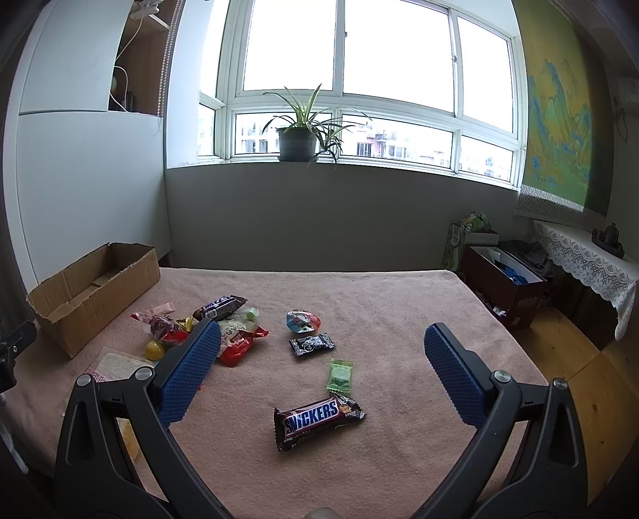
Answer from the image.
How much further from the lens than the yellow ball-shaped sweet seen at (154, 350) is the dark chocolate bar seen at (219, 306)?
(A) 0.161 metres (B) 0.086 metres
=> B
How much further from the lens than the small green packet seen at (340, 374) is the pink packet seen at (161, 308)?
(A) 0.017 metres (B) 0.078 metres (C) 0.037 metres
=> B
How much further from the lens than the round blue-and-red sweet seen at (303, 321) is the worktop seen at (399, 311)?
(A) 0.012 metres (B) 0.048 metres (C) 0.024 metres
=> B
